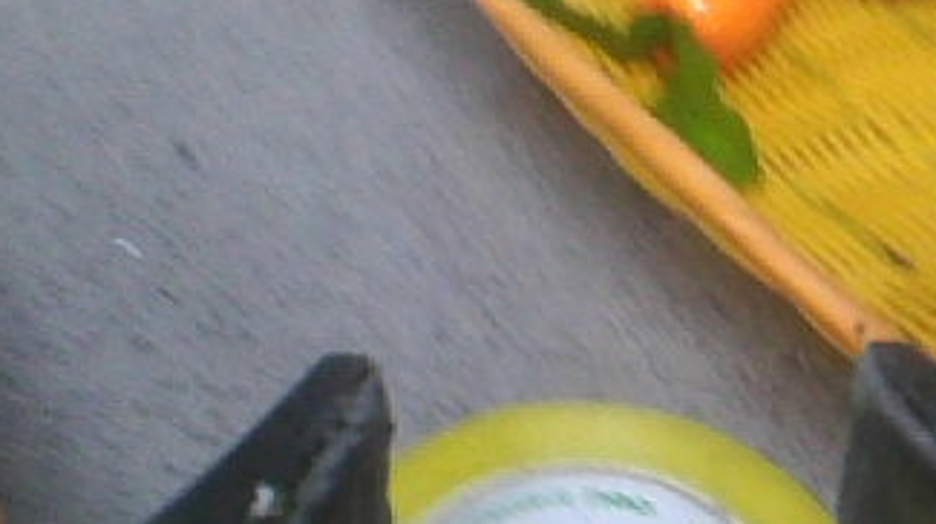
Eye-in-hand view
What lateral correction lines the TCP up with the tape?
left 0.008 m
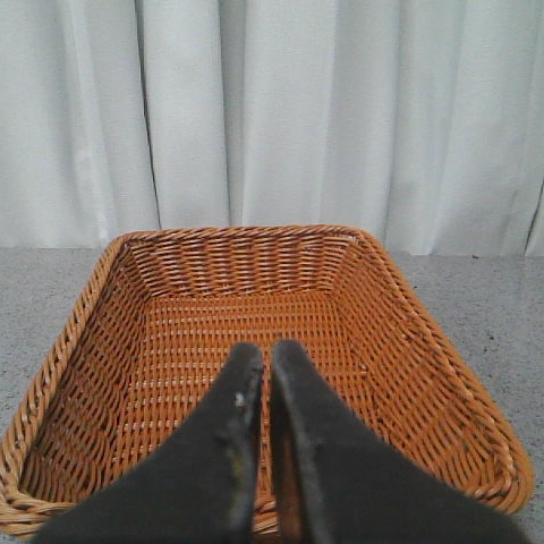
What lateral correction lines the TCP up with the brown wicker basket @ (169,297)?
left 0.083 m
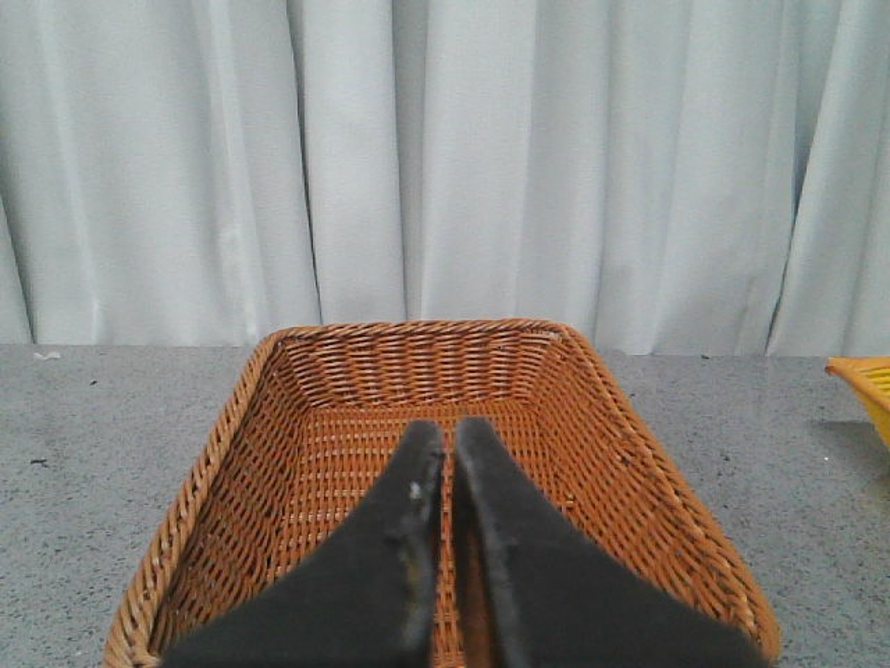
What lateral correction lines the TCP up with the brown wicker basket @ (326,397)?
left 0.086 m
